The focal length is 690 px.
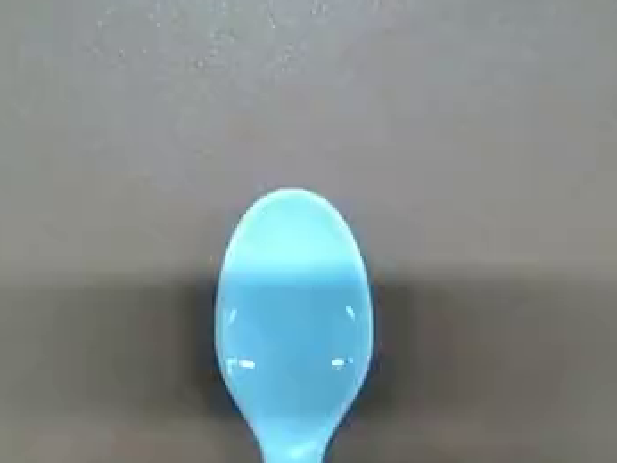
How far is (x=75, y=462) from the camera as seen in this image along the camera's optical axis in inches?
5.83

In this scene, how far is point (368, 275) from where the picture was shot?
0.143m

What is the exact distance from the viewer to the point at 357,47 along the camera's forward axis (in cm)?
14.0

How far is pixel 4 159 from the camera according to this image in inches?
5.63

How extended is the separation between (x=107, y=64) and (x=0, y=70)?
0.022 metres

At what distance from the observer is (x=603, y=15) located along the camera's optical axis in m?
0.139

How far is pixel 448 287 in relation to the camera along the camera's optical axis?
144 millimetres

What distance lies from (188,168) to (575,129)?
0.079 meters

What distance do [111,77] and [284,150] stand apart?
0.037 metres

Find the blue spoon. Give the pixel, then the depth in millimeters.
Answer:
[295,341], 137 millimeters

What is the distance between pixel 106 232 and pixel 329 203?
0.047 metres

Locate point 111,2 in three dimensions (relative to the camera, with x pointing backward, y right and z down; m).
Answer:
(-0.140, -0.039, -0.045)

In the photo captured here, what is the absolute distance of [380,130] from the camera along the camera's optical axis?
0.463 feet

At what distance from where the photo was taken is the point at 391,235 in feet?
0.469

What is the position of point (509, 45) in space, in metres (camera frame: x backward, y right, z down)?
(-0.140, 0.040, -0.037)
